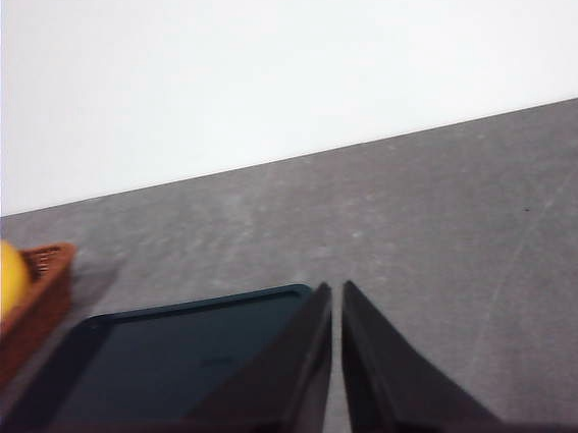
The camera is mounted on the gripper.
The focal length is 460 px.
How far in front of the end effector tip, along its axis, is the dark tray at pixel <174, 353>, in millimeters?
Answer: 237 mm
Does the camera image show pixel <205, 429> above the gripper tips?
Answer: no
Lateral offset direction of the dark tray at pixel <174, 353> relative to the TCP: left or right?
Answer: left
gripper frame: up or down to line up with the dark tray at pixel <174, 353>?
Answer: down
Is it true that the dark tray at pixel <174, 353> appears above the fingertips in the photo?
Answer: no
